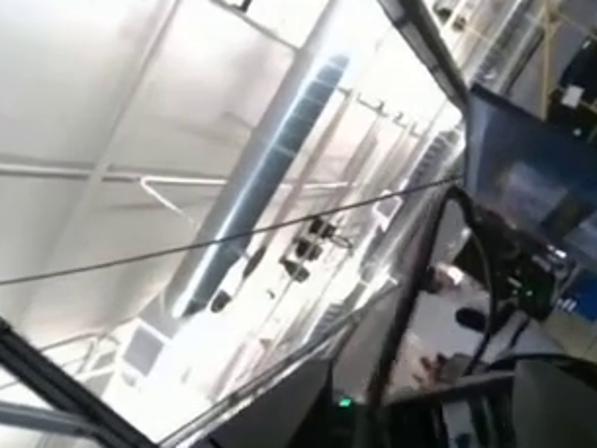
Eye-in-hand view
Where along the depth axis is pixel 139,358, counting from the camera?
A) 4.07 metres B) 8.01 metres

A

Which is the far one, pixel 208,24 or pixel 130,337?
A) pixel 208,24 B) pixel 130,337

B

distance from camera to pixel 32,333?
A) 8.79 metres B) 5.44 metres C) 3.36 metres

C

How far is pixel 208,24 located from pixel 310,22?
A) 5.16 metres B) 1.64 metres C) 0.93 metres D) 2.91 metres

C

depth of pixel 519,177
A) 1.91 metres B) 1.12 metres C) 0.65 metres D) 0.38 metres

B

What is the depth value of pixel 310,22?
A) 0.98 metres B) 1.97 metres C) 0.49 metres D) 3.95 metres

D

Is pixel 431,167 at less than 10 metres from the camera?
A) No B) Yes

B

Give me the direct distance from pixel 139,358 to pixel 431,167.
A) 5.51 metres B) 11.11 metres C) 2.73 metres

C

